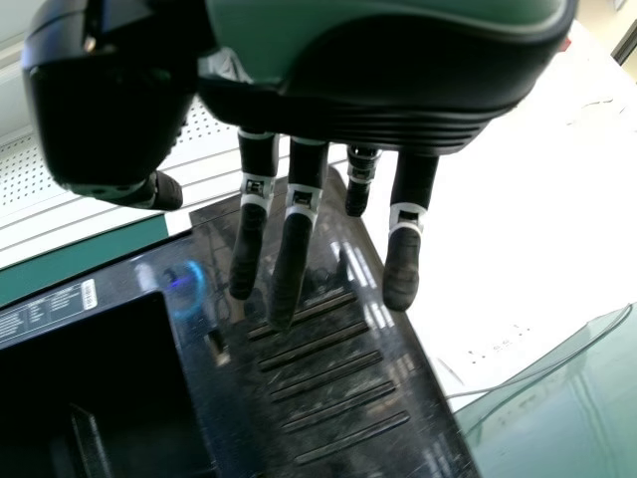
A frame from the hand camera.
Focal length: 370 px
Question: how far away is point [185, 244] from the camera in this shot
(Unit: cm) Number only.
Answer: 24.5

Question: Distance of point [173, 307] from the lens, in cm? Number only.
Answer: 22.6

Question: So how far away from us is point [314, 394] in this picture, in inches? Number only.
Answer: 6.9

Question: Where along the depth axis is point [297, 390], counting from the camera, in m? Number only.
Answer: 0.175

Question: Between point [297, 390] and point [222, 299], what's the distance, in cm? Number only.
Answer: 6.7

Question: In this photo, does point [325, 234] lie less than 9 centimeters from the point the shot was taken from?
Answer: Nope

